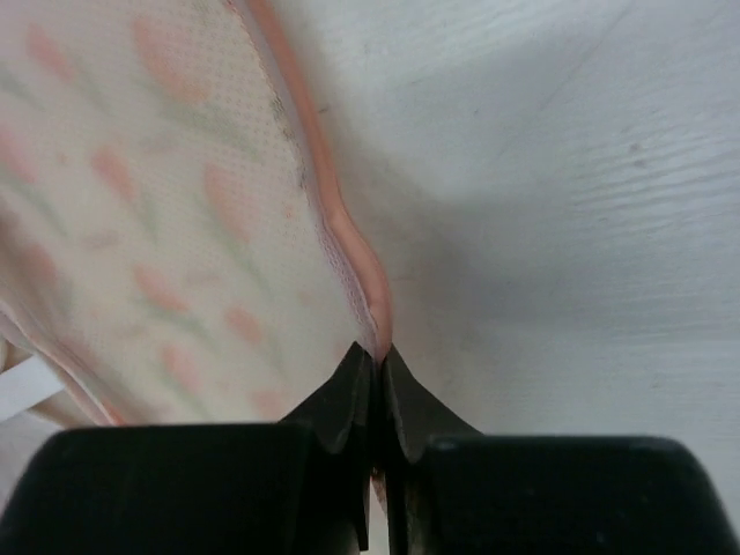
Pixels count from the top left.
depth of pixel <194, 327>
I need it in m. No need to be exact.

Approx. 0.20 m

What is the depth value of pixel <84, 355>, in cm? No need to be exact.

Approx. 23 cm

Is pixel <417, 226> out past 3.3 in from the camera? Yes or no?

Yes

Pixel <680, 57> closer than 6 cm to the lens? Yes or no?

No

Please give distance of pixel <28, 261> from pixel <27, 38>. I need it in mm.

Approx. 102 mm

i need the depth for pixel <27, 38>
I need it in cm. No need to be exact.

Approx. 17 cm

